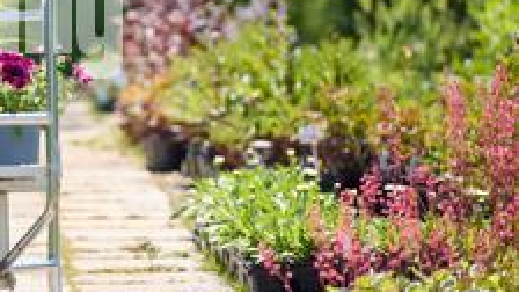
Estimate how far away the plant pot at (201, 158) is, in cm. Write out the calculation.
Edge pixels: (198, 137), (198, 179)
Physical size ≈ 16.3 cm
Apparent size = 179 - 137 = 42 px
Focal length ≈ 3230 px
Distance from the camera = focal length · physical size / apparent size = 3230 · 16.3 / 42 = 1253.5 cm
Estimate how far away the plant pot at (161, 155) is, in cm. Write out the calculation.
Edge pixels: (143, 152), (185, 152)
Physical size ≈ 17.4 cm
Apparent size = 185 - 143 = 42 px
Distance from the camera = focal length · physical size / apparent size = 3230 · 17.4 / 42 = 1338.1 cm
